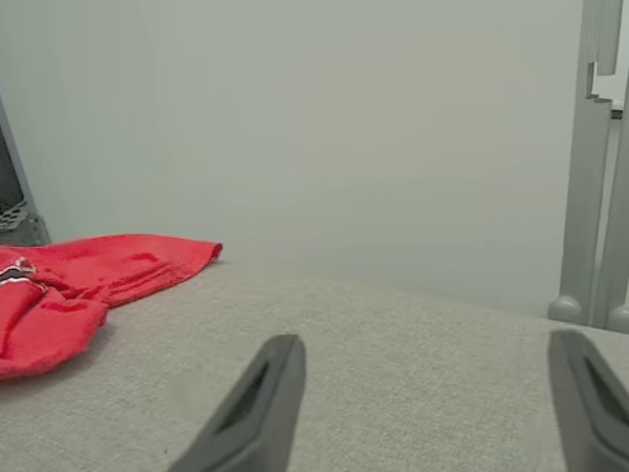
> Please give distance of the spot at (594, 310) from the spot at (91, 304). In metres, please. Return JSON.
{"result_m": 0.531}
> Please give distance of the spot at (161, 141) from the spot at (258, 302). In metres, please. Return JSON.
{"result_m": 0.560}
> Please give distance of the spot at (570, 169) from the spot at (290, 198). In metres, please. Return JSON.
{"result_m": 0.382}
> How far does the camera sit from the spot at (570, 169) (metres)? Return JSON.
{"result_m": 0.636}
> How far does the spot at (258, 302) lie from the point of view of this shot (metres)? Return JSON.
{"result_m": 0.468}
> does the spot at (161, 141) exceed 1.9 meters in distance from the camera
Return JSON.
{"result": false}
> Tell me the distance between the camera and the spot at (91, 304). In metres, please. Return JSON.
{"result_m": 0.442}
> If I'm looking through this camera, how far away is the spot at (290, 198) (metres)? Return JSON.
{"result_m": 0.865}
